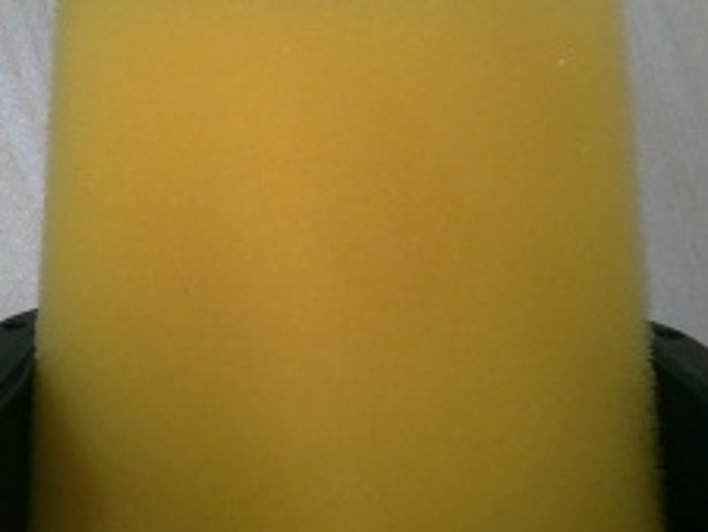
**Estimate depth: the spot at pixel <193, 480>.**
about 6.4cm

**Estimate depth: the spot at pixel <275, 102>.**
about 7.2cm

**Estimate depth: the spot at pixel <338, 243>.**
about 6.9cm

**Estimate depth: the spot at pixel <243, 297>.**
about 6.7cm

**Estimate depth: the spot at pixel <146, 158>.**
about 7.0cm

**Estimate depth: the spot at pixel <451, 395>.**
about 6.7cm

